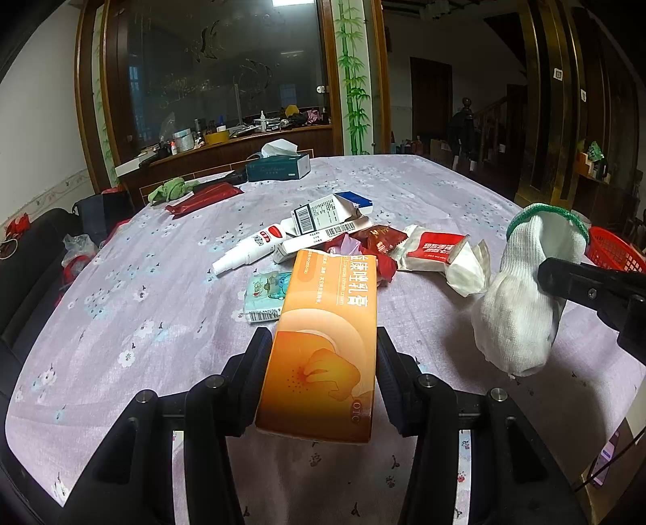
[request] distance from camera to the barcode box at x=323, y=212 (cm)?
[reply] In camera coordinates, the barcode box at x=323, y=212 has a depth of 28 centimeters.
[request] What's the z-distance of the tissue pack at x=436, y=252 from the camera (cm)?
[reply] The z-distance from the camera to the tissue pack at x=436, y=252 is 22 centimeters.
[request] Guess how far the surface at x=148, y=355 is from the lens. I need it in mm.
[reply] The estimated depth of the surface at x=148, y=355 from the camera is 174 millimeters.
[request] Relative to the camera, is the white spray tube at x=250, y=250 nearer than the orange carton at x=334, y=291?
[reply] no
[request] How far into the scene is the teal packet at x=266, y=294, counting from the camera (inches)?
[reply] The camera sees the teal packet at x=266, y=294 at a depth of 8 inches.
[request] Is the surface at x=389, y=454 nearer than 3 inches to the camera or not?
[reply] no
